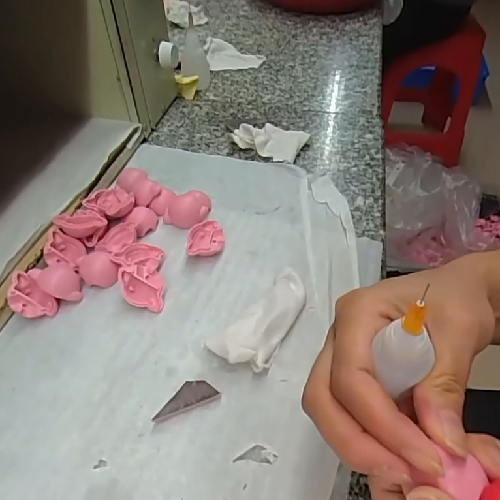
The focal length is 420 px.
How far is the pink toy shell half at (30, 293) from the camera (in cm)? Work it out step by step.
Opposite edges: (12, 274), (55, 314)
Physical size ≈ 4.0 cm
Apparent size = √((55 - 12)² + (314 - 274)²) = 59 px
Distance = focal length · physical size / apparent size = 420 · 4.0 / 59 = 28.5 cm
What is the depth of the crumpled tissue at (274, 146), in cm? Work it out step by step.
Opposite edges: (230, 133), (300, 150)
Physical size ≈ 7.3 cm
Apparent size = √((300 - 230)² + (150 - 133)²) = 72 px
Distance = focal length · physical size / apparent size = 420 · 7.3 / 72 = 42.6 cm
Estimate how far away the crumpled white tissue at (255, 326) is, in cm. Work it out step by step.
Opposite edges: (217, 355), (300, 279)
Physical size ≈ 7.5 cm
Apparent size = √((300 - 217)² + (355 - 279)²) = 113 px
Distance = focal length · physical size / apparent size = 420 · 7.5 / 113 = 27.9 cm
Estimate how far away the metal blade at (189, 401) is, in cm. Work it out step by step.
Opposite edges: (152, 419), (219, 392)
Physical size ≈ 4.2 cm
Apparent size = √((219 - 152)² + (419 - 392)²) = 72 px
Distance = focal length · physical size / apparent size = 420 · 4.2 / 72 = 24.5 cm
